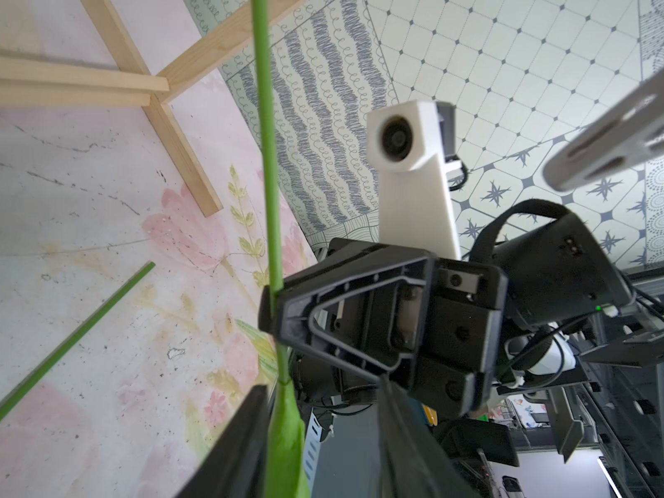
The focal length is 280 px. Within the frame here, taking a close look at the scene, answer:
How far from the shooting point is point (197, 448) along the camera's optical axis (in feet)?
0.84

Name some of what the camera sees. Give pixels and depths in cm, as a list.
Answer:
- soft green leaf (284, 440): 10.3 cm

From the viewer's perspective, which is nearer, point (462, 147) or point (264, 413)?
point (264, 413)

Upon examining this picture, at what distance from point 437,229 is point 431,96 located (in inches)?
17.26

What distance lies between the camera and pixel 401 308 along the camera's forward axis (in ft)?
0.46

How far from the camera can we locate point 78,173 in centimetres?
22.6

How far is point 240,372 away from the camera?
1.076 ft

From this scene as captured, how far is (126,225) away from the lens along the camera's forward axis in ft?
0.83

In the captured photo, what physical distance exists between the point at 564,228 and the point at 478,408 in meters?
0.12

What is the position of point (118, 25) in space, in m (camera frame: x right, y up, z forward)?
(-0.221, 0.217, 0.276)

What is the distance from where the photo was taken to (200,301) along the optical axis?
30.4 cm

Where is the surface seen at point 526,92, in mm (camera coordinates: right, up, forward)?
(327, 247, 475)

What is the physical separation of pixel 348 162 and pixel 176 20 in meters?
0.35

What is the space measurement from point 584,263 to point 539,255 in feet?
0.07

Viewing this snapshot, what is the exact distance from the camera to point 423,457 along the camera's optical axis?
0.07m

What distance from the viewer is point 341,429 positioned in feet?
1.60

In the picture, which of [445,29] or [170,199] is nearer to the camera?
[170,199]

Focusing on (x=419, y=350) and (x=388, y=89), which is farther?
(x=388, y=89)
